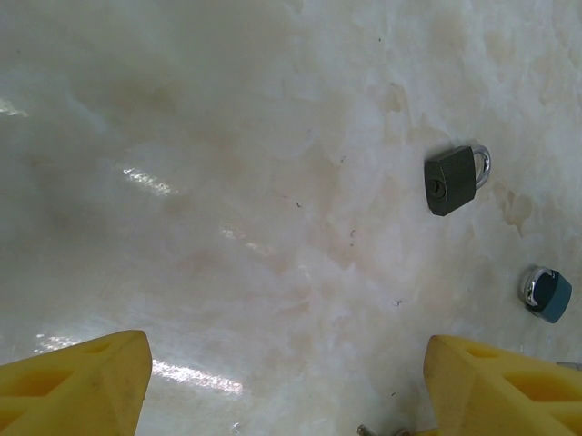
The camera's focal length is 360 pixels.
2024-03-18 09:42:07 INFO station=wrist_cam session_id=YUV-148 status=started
**Question:** What is the depth gap between the gripper fingertips and the blue padlock at column 546, row 293, along the approach direction only (metres)? Leave out the unit.
**Answer:** 0.159

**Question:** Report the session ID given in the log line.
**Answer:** The session ID is YUV-148.

**Question:** Next target the dark padlock at column 454, row 180: what gripper-frame move gets the fingertips there (metres)?
**Answer:** right 0.089, up 0.008, forward 0.112

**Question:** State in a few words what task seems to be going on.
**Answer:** Picking up or sorting padlocks

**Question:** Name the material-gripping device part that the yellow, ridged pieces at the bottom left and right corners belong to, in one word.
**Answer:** Gripper

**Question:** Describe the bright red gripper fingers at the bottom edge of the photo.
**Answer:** They're yellow, not red.

